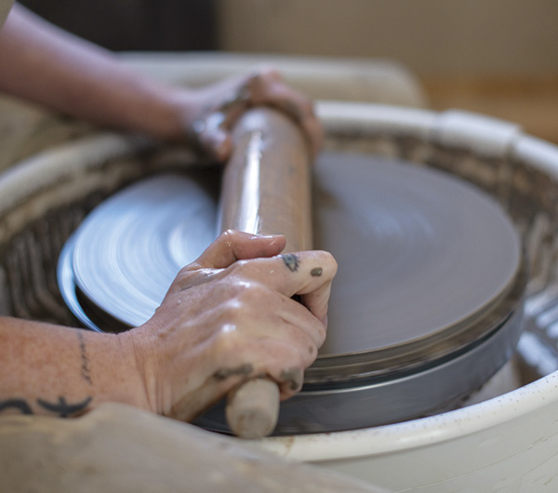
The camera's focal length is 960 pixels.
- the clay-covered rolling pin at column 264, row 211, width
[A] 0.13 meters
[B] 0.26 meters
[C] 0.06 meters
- C
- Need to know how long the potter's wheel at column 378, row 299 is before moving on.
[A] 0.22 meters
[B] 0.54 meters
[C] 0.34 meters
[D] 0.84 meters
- C
